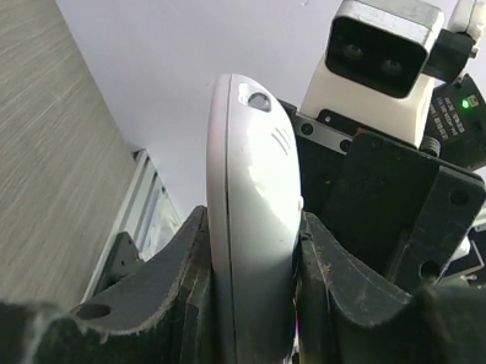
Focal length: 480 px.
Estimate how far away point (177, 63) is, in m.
0.68
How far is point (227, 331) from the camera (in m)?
0.10
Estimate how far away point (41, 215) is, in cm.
42.9
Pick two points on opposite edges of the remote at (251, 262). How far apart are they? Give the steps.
Physical span ≈ 1.8 cm
Opposite edges: (212, 262), (295, 262)
Apparent span = 295 − 212 = 83 px
